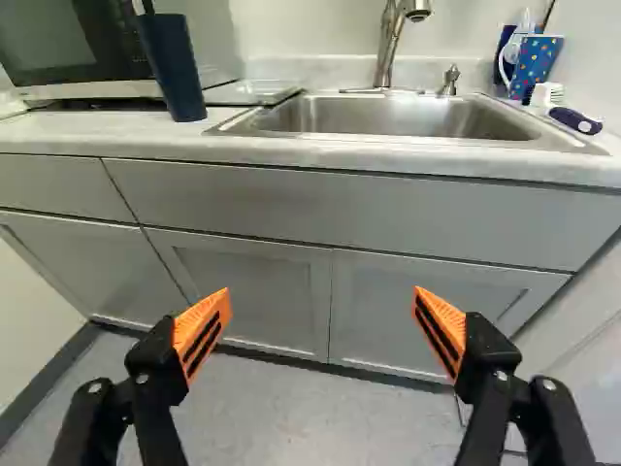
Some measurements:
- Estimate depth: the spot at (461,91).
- Approximately 76.2 cm
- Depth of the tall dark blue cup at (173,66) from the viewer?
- Approximately 42.1 cm
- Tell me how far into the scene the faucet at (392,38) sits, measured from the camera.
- Approximately 60.8 cm
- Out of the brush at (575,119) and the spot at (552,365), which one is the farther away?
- The spot at (552,365)
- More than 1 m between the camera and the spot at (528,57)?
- No
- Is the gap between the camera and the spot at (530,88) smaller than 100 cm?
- Yes
